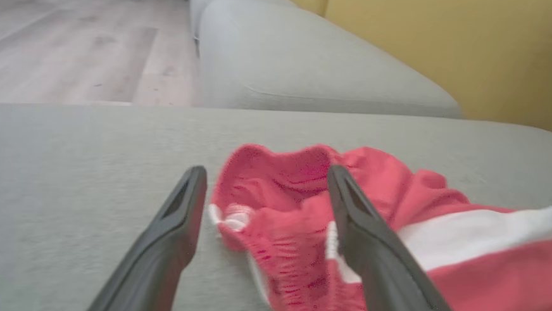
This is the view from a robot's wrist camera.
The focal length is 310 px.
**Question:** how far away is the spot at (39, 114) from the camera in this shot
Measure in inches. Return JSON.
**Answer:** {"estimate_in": 12.1}

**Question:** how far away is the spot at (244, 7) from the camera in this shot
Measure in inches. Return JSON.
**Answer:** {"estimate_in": 46.6}

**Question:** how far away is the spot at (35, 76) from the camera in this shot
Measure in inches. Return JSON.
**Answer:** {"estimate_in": 45.7}

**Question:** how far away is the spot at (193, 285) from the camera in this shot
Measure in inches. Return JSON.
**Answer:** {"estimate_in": 6.9}

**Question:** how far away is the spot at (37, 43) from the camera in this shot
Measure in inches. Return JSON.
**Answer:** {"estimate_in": 58.0}

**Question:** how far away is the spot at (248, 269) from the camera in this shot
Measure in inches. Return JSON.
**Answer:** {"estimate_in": 7.5}

